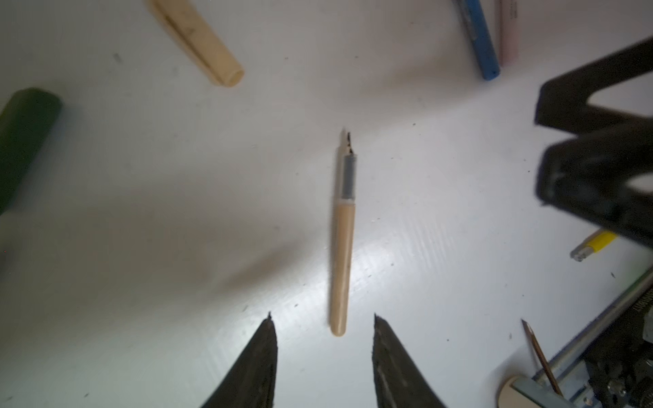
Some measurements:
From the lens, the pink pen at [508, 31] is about eighteen centimetres away.
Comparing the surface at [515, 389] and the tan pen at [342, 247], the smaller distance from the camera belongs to the tan pen at [342, 247].
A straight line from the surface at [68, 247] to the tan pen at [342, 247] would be fifteen centimetres long.
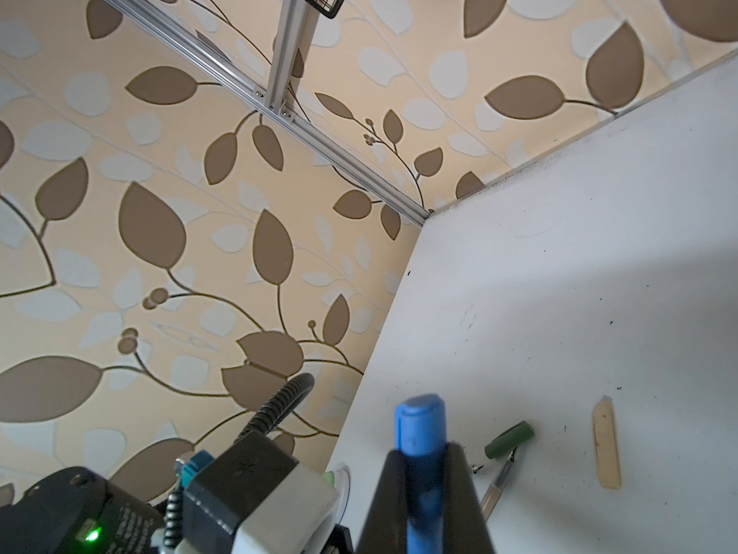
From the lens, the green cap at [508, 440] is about thirty-one centimetres away.
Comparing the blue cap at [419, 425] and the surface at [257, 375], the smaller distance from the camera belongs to the blue cap at [419, 425].
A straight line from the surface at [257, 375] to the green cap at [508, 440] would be fifty-five centimetres long.
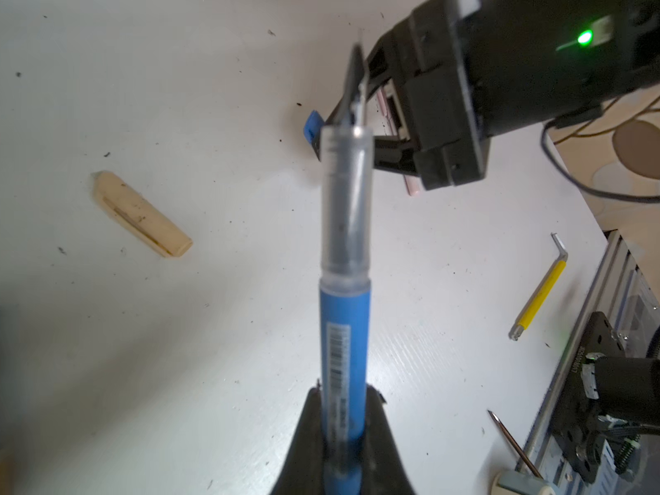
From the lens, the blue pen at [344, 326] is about six centimetres away.
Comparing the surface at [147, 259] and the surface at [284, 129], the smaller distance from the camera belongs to the surface at [147, 259].
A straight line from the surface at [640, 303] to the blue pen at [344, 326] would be sixty-five centimetres long.
